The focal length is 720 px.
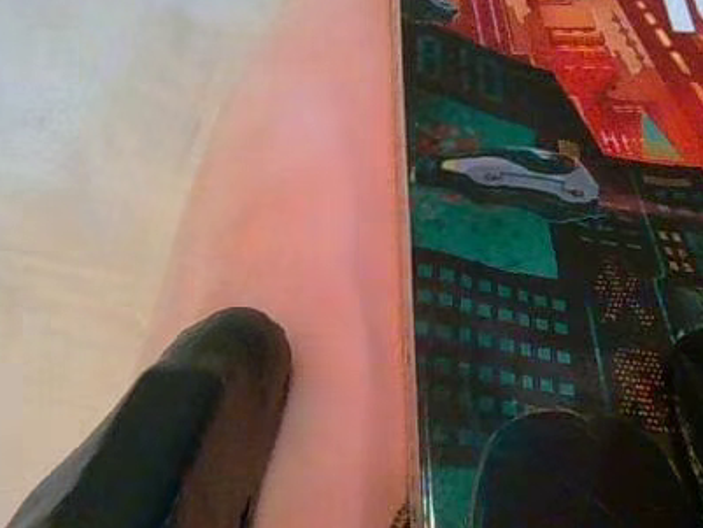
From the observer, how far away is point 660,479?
3.43 inches

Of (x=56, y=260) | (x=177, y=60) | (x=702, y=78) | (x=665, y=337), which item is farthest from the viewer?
(x=177, y=60)

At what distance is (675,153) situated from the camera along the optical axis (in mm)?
120

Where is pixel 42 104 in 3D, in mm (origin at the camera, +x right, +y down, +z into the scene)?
(-122, -63, 299)

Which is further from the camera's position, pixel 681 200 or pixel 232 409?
pixel 681 200

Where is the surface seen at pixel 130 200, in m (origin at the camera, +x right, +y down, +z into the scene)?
(-0.081, -0.023, 0.274)

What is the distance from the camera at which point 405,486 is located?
0.09m

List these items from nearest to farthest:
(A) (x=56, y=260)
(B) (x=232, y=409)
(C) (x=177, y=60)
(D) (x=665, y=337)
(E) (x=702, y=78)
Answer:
(B) (x=232, y=409)
(D) (x=665, y=337)
(E) (x=702, y=78)
(A) (x=56, y=260)
(C) (x=177, y=60)

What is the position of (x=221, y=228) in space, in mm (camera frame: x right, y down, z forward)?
(-23, -6, 130)

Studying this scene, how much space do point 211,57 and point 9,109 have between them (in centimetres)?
8.9

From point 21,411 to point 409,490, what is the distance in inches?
6.37

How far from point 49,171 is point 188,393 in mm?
226

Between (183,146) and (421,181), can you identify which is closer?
(421,181)

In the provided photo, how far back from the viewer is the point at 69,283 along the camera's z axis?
0.809ft

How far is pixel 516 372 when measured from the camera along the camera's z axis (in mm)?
96

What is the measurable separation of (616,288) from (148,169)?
0.717 ft

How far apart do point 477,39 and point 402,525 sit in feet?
0.29

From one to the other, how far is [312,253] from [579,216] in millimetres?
44

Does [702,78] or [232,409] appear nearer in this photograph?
[232,409]

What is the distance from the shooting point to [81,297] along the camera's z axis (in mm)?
244

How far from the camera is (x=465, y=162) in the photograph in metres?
0.12

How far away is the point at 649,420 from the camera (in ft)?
0.30

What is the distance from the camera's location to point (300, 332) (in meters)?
0.11
